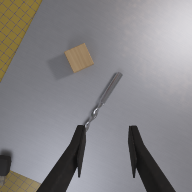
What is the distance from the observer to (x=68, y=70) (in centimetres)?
25.5

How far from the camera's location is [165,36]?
0.841 ft

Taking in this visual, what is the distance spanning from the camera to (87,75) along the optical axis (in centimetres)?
25.7

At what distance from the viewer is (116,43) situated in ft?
0.835

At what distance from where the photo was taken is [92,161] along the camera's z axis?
0.269 metres

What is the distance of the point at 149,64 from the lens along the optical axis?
0.850ft

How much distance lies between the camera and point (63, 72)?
25.5 cm

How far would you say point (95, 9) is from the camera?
0.817 ft

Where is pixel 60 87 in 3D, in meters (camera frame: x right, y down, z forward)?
(-0.047, -0.011, 0.257)

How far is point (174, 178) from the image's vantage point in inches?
10.92

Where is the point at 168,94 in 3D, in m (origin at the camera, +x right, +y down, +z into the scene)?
(0.102, -0.003, 0.265)
